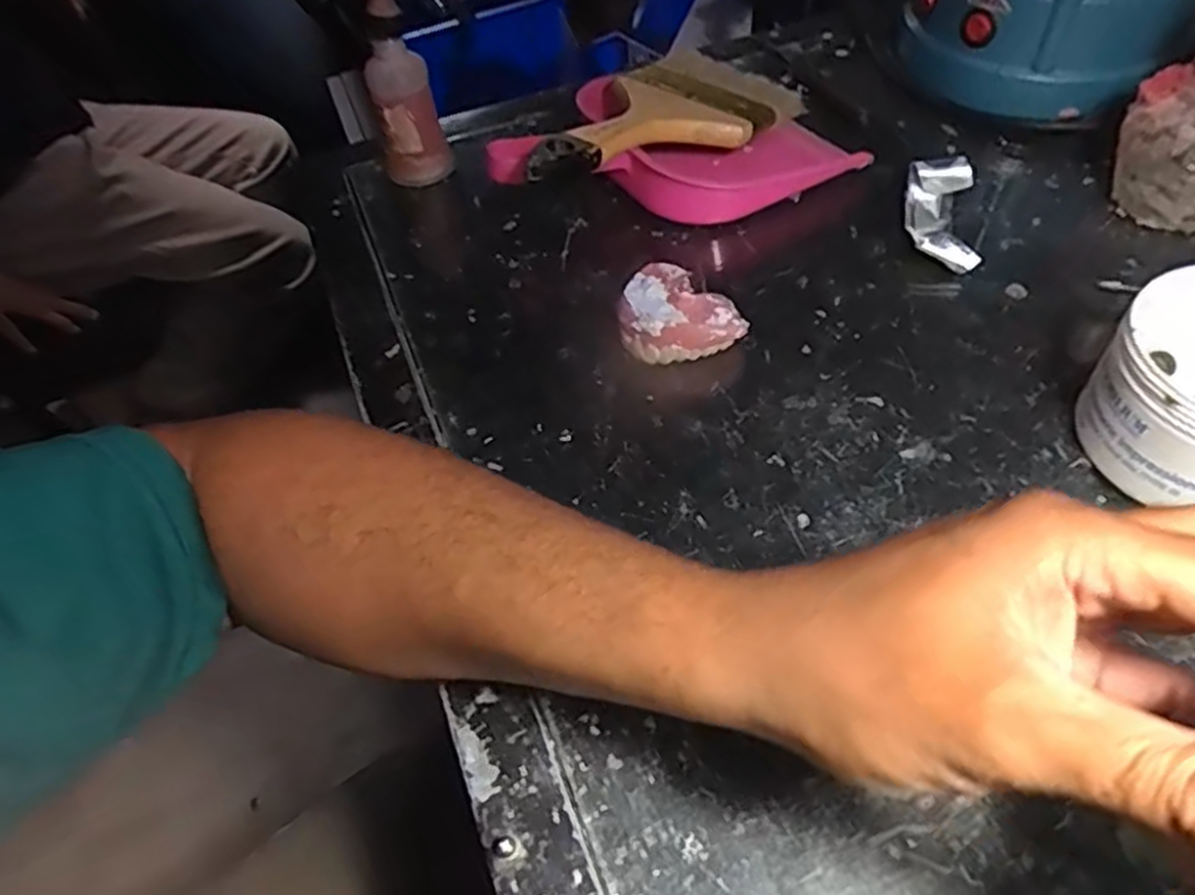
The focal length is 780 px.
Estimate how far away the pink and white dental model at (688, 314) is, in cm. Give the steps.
Edges: (617, 321), (749, 322)
True size: about 6.7 cm
Apparent size = sqrt((749 - 617)^2 + (322 - 321)^2) = 132 px
Distance = focal length * true size / apparent size = 780 * 6.7 / 132 = 39.6 cm
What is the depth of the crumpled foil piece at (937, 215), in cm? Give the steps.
Edges: (948, 157), (959, 275)
True size: about 6.4 cm
Apparent size = sqrt((959 - 948)^2 + (275 - 157)^2) = 119 px
Distance = focal length * true size / apparent size = 780 * 6.4 / 119 = 41.9 cm
